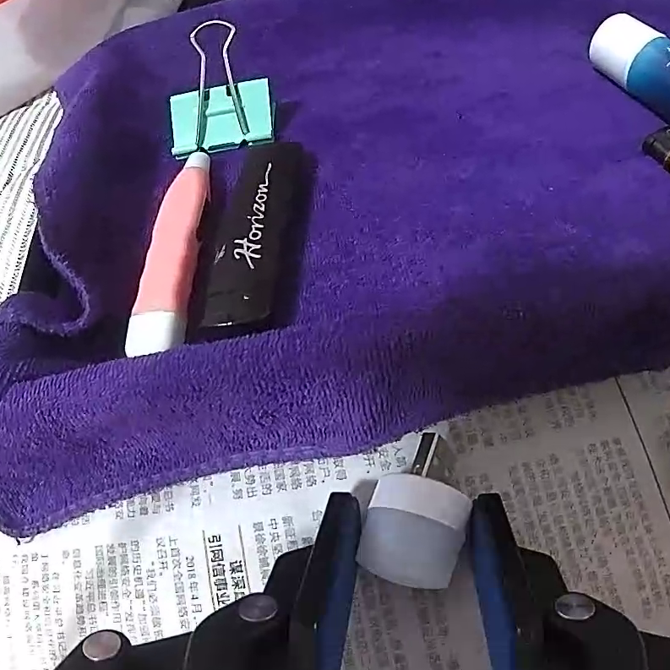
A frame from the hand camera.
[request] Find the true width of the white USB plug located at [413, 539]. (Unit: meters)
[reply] approx. 0.022 meters
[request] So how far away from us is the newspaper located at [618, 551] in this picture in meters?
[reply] approx. 0.124 meters
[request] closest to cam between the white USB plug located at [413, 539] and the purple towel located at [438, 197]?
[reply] the white USB plug
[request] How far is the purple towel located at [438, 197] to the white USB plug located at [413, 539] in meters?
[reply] approx. 0.116 meters
